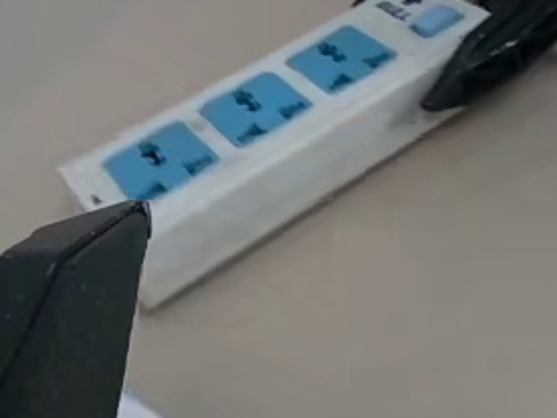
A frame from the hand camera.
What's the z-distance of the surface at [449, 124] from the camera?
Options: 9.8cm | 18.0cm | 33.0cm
33.0cm
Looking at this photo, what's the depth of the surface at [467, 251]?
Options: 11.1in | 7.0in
11.1in
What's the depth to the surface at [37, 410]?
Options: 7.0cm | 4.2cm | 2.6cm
7.0cm
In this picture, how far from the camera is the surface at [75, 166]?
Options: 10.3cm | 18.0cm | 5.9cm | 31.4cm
31.4cm
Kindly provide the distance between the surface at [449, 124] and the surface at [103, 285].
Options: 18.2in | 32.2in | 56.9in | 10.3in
10.3in
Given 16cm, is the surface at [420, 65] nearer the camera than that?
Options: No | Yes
No
